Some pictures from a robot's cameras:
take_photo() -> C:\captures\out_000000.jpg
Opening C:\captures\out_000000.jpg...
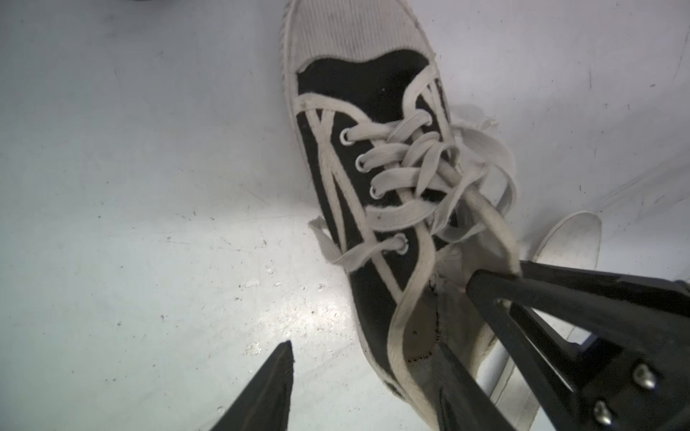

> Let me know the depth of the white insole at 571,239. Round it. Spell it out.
twenty-two centimetres
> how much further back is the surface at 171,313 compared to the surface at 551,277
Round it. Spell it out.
four centimetres
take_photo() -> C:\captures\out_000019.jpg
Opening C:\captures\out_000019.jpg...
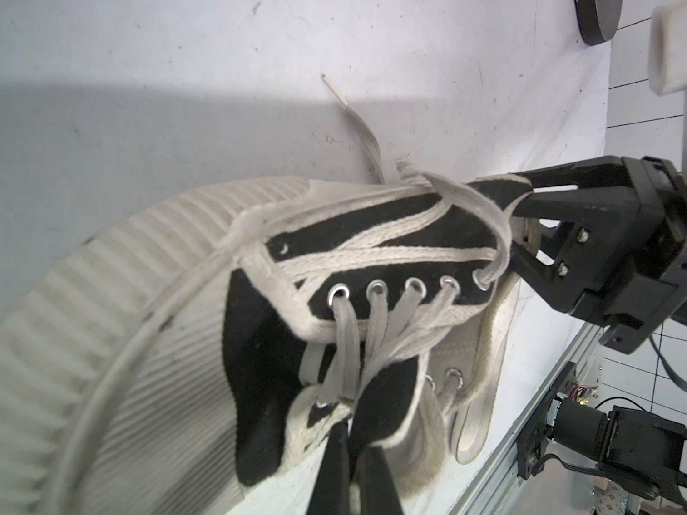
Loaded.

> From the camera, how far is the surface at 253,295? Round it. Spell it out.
eight centimetres
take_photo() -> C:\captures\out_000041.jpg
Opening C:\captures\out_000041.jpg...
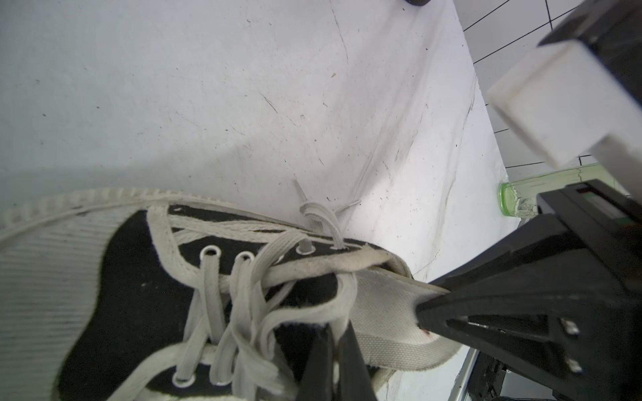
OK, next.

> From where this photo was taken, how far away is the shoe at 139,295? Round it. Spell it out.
nine centimetres
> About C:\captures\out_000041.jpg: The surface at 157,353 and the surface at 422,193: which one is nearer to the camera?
the surface at 157,353
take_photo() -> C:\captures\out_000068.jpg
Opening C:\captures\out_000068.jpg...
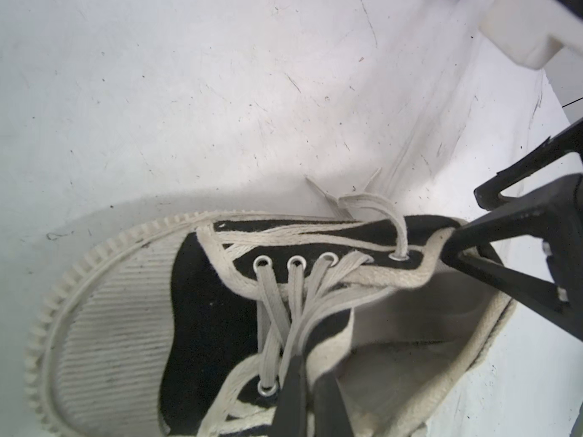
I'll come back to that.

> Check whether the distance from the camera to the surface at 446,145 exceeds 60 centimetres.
no
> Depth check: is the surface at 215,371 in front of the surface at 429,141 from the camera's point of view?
yes
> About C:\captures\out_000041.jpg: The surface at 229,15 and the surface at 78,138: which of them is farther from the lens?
the surface at 229,15
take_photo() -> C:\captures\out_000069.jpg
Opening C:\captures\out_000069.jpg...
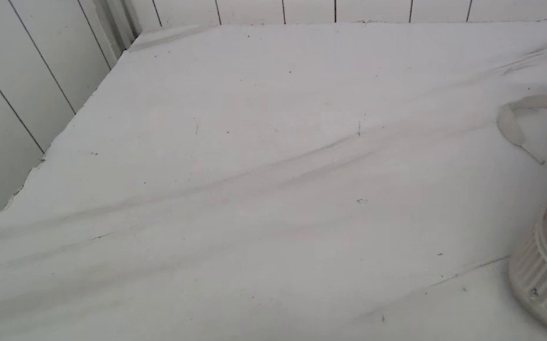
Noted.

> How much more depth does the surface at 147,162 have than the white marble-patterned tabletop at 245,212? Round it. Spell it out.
five centimetres
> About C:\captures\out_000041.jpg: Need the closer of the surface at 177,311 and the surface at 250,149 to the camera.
the surface at 177,311
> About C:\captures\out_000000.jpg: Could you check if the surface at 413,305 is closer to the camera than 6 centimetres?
no
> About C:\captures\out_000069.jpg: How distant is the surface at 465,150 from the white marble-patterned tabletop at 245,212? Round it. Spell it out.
fifteen centimetres
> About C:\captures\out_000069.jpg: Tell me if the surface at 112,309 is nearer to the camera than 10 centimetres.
no
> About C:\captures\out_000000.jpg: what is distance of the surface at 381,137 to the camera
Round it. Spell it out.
twelve centimetres
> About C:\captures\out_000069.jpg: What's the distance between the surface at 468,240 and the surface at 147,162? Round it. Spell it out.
twenty-three centimetres
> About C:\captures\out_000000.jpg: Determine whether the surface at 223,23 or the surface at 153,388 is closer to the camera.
the surface at 223,23
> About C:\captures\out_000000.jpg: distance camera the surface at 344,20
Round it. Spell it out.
thirteen centimetres
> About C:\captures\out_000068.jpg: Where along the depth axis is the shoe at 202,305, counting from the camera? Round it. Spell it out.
twelve centimetres
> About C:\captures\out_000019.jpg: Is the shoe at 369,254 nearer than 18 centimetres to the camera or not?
yes
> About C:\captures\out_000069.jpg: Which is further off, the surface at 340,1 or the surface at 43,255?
the surface at 340,1
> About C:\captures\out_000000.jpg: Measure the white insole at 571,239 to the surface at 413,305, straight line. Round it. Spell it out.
twenty-one centimetres
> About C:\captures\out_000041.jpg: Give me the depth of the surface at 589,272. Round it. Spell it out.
nine centimetres
